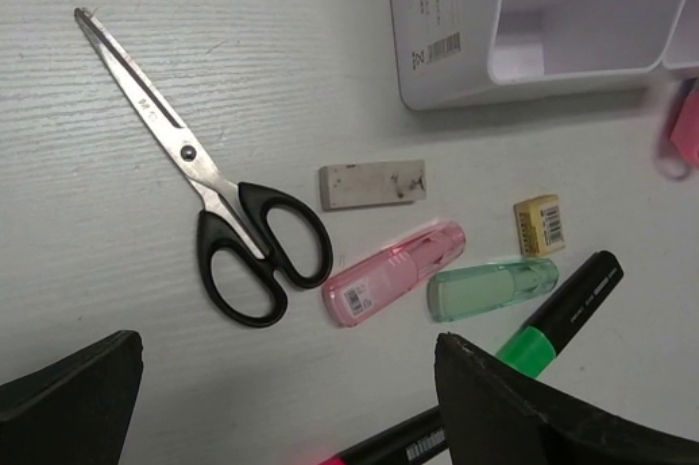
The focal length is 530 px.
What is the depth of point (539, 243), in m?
0.30
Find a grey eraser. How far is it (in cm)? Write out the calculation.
Pixel: (385, 182)
Endpoints: (371, 164), (374, 205)
Apparent size = √((374 − 371)² + (205 − 164)²) = 41 px
Real size ≈ 2.0 cm
Depth = focal length × real size / apparent size = 530 × 2.0 / 41 = 25.9 cm
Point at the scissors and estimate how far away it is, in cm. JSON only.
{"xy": [250, 239], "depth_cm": 25.0}
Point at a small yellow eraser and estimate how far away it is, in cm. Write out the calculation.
Pixel: (537, 216)
Endpoints: (535, 196), (544, 255)
Apparent size = √((544 − 535)² + (255 − 196)²) = 60 px
Real size ≈ 3.4 cm
Depth = focal length × real size / apparent size = 530 × 3.4 / 60 = 30.0 cm
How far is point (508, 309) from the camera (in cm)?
31.4
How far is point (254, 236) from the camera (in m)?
0.25
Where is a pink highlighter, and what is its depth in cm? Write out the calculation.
Pixel: (358, 293)
Endpoints: (385, 250), (407, 292)
Apparent size = √((407 − 385)² + (292 − 250)²) = 47 px
Real size ≈ 2.4 cm
Depth = focal length × real size / apparent size = 530 × 2.4 / 47 = 27.1 cm
